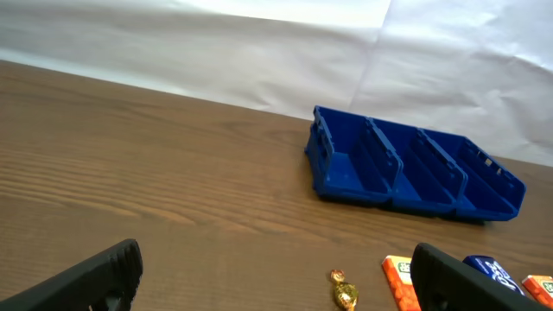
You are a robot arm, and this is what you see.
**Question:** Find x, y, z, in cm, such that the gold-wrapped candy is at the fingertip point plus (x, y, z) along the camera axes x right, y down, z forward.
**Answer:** (7.3, 9.6, 17.1)

